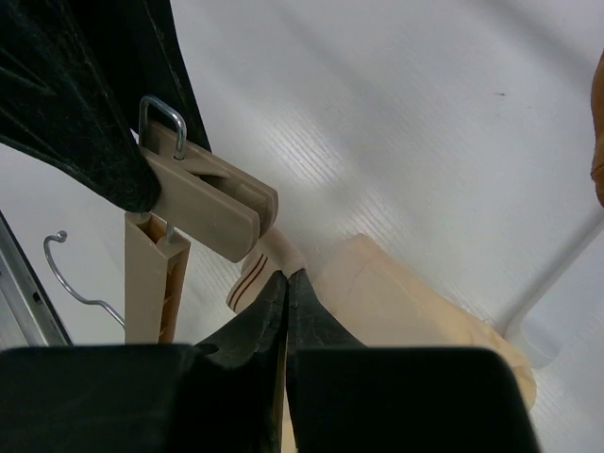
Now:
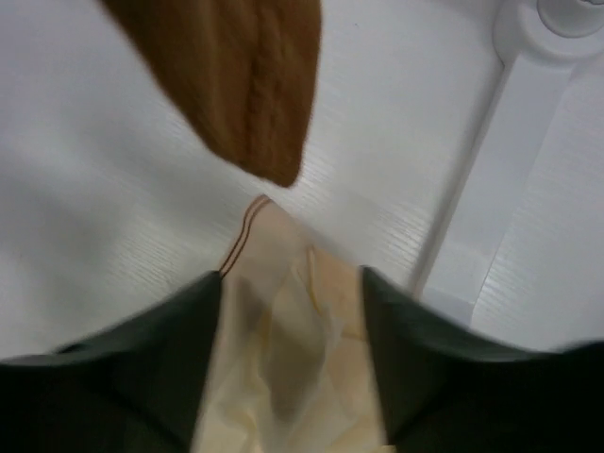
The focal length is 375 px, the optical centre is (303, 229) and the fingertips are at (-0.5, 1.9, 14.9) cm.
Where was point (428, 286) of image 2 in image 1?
[528, 317]
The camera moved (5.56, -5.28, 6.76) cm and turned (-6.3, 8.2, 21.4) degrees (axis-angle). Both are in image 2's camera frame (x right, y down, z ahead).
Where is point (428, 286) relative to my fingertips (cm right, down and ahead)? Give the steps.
Same point in image 1: (528, 317)
Lens distortion: small
Without the rotation = (528, 317) rotated by (6.3, -8.2, -21.4) degrees = (468, 199)
Shift in y = 199 − 286 = -87 px
Pixels from centre = 199 − 229 = -30 px
Depth = (focal length × move down − pixels from centre × move ahead) / shift = (375 × (-5.28) − (-30) × 6.76) / (-87) = (-1980 − (-202.8)) / (-87) = -1777.2 / (-87) = 20.4 cm
Right of the camera = (x − centre x) × depth / focal length = (428 − 303) × 20.4 / 375 = 6.8 cm
Down from the camera = (y − centre y) × depth / focal length = (286 − 229) × 20.4 / 375 = 3.1 cm
From the fingertips = (right, down, depth) − fingertips = (6.8, 3.1, 20.4) − (-0.5, 1.9, 14.9) = (7.3, 1.2, 5.5) cm
Would closing now pinch that exact spot? no
